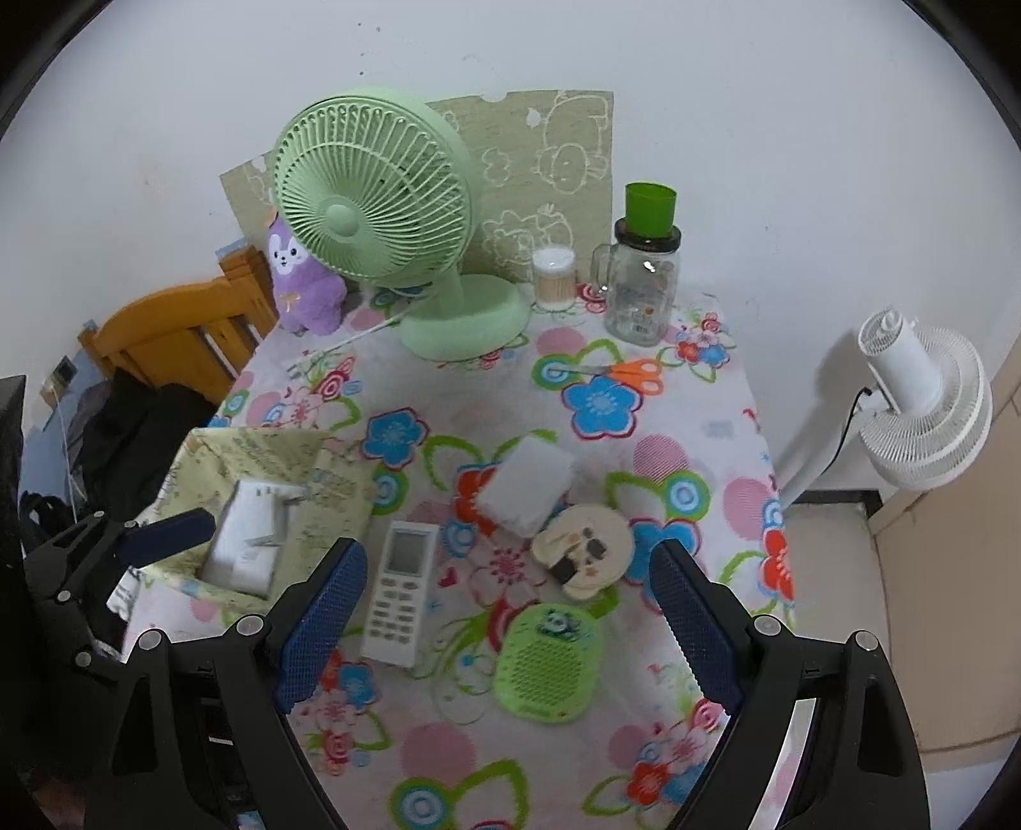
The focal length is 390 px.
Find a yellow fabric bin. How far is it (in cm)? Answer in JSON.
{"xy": [269, 459], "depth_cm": 32.3}
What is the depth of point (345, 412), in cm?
43.4
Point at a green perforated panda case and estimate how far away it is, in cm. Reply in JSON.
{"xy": [551, 663], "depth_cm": 25.2}
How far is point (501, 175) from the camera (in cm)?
42.7
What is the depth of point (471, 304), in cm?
48.8
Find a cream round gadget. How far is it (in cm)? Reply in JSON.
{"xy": [582, 550], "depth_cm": 30.1}
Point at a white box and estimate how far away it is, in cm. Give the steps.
Pixel: (528, 485)
Edges: (500, 525), (556, 444)
Apparent size = sqrt((556 - 500)^2 + (525 - 444)^2) = 98 px
Real size: about 8.5 cm
Distance from the camera = focal length * real size / apparent size = 390 * 8.5 / 98 = 33.8 cm
